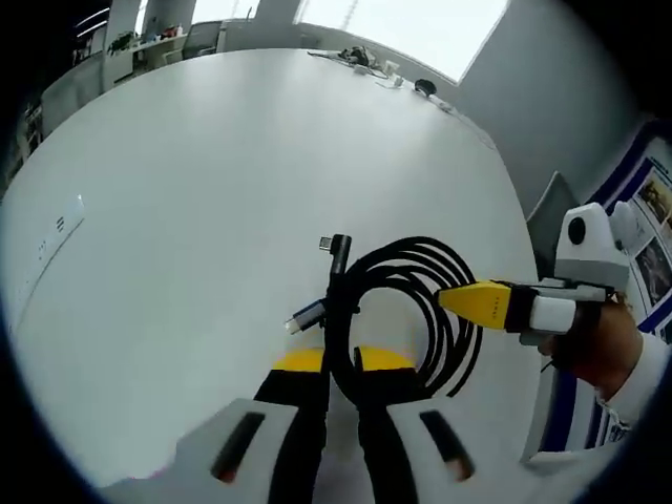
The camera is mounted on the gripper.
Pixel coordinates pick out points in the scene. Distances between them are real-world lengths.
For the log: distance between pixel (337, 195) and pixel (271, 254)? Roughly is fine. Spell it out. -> Ninety-six millimetres.
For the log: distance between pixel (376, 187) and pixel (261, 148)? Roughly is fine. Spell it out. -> One hundred forty-three millimetres.
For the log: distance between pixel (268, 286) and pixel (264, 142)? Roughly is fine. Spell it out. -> One hundred eighty-three millimetres.
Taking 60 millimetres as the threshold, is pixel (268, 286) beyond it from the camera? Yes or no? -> Yes.
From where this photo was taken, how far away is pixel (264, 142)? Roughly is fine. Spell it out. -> Two hundred thirty-four millimetres.
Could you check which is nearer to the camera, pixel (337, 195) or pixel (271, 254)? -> Pixel (271, 254).
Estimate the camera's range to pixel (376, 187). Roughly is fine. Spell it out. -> Two hundred fifty-one millimetres.
